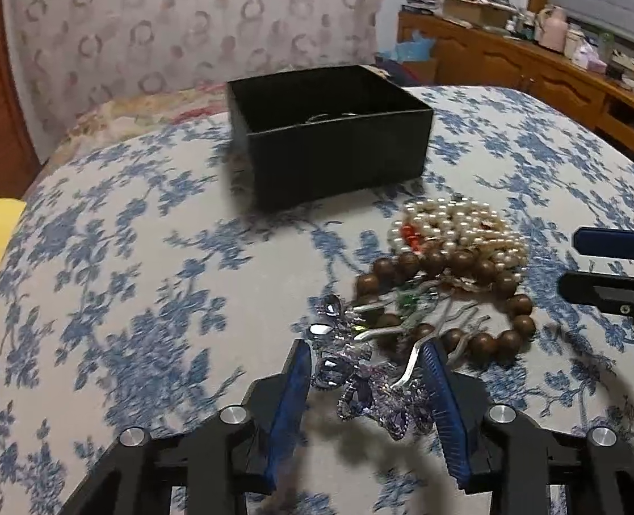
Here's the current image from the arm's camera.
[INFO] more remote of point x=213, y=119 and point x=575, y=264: point x=213, y=119
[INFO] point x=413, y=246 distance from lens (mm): 194
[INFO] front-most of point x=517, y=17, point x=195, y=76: point x=517, y=17
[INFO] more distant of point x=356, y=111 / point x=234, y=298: point x=356, y=111
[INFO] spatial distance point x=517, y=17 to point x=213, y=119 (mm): 1906
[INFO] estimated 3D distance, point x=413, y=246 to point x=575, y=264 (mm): 115
